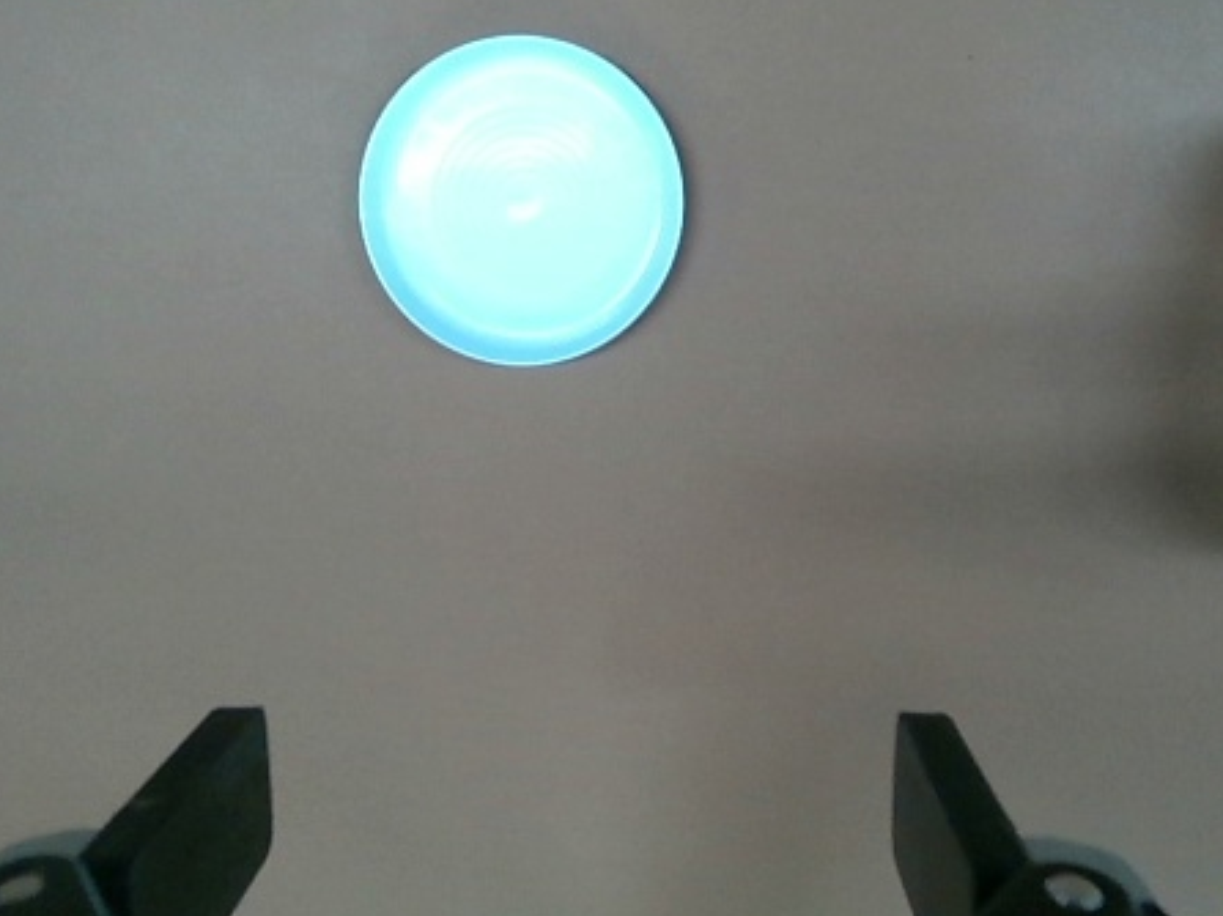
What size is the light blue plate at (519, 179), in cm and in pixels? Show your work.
Real span ≈ 18.4 cm
Edge pixels: (522, 37), (522, 363)
Span in pixels = 363 − 37 = 326 px
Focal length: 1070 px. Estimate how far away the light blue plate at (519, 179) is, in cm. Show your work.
Depth = focal length × real span ÷ span in pixels = 1070 × 18.4 ÷ 326 = 60.4 cm
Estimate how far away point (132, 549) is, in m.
0.663
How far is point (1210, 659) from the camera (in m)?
0.636
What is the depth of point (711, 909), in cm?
67.7
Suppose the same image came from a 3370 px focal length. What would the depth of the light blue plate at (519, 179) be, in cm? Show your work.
Depth = focal length × real span ÷ span in pixels = 3370 × 18.4 ÷ 326 = 190.2 cm
